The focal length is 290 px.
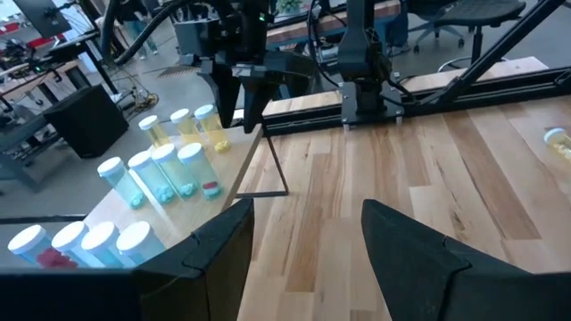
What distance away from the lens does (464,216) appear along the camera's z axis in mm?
380

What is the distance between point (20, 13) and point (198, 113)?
4200 mm

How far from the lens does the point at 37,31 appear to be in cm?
303.2

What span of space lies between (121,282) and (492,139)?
1.879 ft

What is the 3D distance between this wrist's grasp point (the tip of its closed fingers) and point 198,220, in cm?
21.8

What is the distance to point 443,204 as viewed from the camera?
403mm

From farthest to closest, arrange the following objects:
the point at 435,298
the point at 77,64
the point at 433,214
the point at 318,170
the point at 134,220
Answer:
the point at 77,64
the point at 318,170
the point at 433,214
the point at 134,220
the point at 435,298

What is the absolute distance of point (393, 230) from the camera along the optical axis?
82 mm

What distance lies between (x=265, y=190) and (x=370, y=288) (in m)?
0.26

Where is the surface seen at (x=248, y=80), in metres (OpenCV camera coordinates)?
(-0.046, -0.098, 0.345)

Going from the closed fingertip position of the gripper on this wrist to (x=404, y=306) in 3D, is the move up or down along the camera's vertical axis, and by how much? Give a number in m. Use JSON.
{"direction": "down", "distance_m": 0.020}

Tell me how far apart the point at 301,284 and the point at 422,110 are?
0.42 meters

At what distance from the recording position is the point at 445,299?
0.06 m

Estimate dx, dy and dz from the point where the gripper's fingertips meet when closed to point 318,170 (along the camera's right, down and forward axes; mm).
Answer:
(47, -4, 428)

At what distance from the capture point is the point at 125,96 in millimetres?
3794

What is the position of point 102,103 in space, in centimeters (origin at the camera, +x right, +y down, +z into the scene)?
(-194.0, -61.8, 300.2)

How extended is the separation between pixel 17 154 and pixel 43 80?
79.0 centimetres

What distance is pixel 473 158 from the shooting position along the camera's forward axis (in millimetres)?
456

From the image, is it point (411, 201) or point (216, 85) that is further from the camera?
point (411, 201)

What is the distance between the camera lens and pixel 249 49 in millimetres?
339

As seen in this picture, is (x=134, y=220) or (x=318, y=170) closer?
(x=134, y=220)

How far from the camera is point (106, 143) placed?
2.99 meters

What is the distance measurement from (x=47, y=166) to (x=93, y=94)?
37.54 inches

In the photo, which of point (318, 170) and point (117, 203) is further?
point (318, 170)

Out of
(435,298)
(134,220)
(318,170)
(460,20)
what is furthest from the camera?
(460,20)

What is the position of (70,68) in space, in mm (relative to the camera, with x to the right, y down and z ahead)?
(-2444, -1064, 3215)

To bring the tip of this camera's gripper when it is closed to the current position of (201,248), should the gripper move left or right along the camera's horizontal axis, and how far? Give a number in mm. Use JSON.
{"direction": "left", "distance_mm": 30}
